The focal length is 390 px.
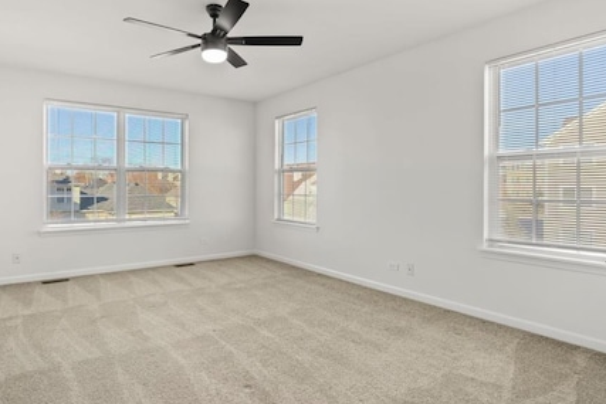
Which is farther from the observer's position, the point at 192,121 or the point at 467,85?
the point at 192,121

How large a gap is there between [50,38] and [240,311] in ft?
11.1

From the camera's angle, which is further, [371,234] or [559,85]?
[371,234]

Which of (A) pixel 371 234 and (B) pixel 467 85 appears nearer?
(B) pixel 467 85

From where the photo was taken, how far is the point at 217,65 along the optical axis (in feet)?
15.5

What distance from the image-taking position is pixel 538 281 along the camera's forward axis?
3.51 meters

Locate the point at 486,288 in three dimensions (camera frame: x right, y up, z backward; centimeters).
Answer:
(167, -80, -385)

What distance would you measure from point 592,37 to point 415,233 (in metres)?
2.24

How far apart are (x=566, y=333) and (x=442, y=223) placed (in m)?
1.33

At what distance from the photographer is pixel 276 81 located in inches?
216

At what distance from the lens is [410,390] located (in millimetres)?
2500

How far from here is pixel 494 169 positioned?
384 centimetres

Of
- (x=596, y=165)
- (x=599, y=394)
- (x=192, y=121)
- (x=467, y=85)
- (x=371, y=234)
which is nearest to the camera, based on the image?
(x=599, y=394)

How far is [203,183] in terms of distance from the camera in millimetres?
6185

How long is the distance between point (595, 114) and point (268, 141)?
4.29m

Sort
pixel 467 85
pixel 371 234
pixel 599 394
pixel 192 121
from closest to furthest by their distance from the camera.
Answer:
pixel 599 394, pixel 467 85, pixel 371 234, pixel 192 121

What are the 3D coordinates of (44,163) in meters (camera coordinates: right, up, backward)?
(-3.42, 0.51, -4.71)

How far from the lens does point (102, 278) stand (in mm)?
4861

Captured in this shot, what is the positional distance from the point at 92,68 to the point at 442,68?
13.6 feet

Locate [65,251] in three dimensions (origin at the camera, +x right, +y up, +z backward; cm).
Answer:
(-320, -67, -487)

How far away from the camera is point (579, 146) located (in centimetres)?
333

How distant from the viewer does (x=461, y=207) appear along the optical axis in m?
4.01

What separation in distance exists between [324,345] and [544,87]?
2.85 meters
